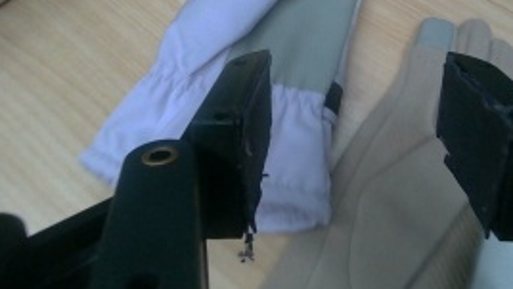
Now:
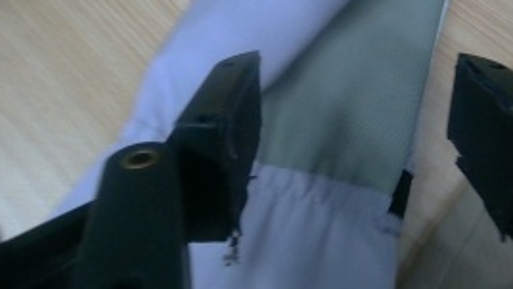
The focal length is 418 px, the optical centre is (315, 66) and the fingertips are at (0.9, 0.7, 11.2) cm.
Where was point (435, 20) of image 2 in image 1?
out of view
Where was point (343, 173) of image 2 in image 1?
[294, 82]
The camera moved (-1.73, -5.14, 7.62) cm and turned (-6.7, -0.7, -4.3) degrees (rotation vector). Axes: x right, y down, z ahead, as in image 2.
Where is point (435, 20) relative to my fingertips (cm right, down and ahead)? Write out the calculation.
Same point in image 1: out of view, so can't triangulate
Estimated depth ≈ 16.8 cm
Right of the camera = (x − centre x) × depth ÷ focal length = (435 − 315) × 16.8 ÷ 418 = 4.8 cm
Down from the camera = (y − centre y) × depth ÷ focal length = (20 − 66) × 16.8 ÷ 418 = -1.8 cm
From the fingertips = (right, down, depth) − fingertips = (4.8, -1.8, 16.8) − (0.9, 0.7, 11.2) = (3.9, -2.5, 5.6) cm
Is that point where the fingertips would close? no
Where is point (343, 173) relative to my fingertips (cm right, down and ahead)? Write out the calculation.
Same point in image 1: (294, 82)
Lens distortion: small
Without the rotation = (294, 82) rotated by (6.7, 0.7, 4.3) degrees = (300, 32)
Parallax in y = 32 − 173 = -141 px
Pixels from centre = 32 − 66 = -34 px
Depth = (focal length × move down − pixels from centre × move ahead) ÷ parallax = (418 × (-5.14) − (-34) × 7.62) ÷ (-141) = (-2148.52 − (-259.08)) ÷ (-141) = -1889.44 ÷ (-141) = 13.4 cm
Right of the camera = (x − centre x) × depth ÷ focal length = (343 − 315) × 13.4 ÷ 418 = 0.9 cm
Down from the camera = (y − centre y) × depth ÷ focal length = (173 − 66) × 13.4 ÷ 418 = 3.4 cm
From the fingertips = (right, down, depth) − fingertips = (0.9, 3.4, 13.4) − (0.9, 0.7, 11.2) = (0.0, 2.7, 2.2) cm
Is that point where the fingertips would close? no
